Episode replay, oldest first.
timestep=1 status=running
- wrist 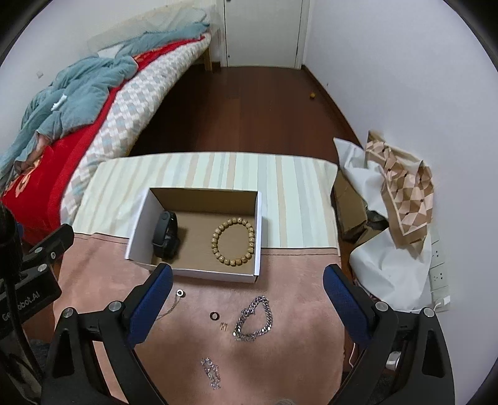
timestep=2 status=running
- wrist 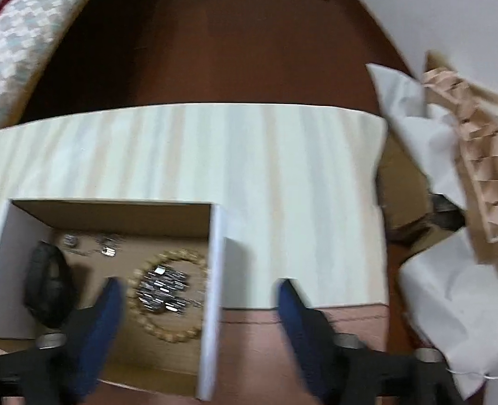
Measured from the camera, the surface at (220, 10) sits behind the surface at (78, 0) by fifty-seven centimetres.
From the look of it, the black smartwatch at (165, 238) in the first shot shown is twenty-six centimetres from the camera.
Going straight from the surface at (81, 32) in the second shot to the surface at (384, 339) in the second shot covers one hundred sixty-one centimetres.
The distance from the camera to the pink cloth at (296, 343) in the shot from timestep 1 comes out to twenty-three centimetres.
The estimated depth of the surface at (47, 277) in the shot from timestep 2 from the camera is eighteen centimetres.
